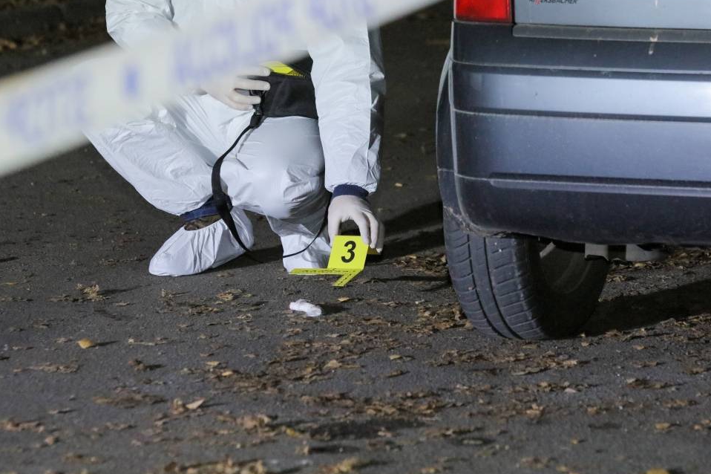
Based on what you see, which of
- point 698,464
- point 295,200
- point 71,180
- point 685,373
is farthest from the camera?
point 71,180

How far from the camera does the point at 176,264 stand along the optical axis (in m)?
10.3

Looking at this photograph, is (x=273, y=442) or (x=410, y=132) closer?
(x=273, y=442)

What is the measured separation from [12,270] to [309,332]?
5.37 feet

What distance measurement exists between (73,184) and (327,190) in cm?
294

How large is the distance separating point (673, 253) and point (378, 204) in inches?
65.4

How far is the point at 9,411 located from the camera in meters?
7.87

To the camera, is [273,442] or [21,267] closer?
[273,442]

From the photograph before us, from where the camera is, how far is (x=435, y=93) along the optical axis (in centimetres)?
1604

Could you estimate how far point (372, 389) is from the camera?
8.17 metres

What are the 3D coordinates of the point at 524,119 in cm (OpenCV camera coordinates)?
(39, -27, 759)

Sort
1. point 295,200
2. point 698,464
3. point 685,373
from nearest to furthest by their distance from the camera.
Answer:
point 698,464 → point 685,373 → point 295,200

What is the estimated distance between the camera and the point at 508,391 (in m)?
8.17

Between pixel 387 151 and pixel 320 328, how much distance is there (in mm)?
4621

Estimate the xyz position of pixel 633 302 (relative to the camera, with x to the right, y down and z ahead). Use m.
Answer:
(0.83, 0.19, 9.82)

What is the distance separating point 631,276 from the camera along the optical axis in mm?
10353

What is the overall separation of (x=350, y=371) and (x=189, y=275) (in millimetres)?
1962

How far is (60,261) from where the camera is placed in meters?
10.7

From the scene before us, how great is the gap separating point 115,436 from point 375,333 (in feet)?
5.71

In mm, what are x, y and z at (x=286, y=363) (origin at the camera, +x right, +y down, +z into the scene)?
(-180, 331, 8587)

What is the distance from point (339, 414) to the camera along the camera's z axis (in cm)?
779

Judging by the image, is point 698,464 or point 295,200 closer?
point 698,464

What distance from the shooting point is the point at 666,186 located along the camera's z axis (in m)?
7.46
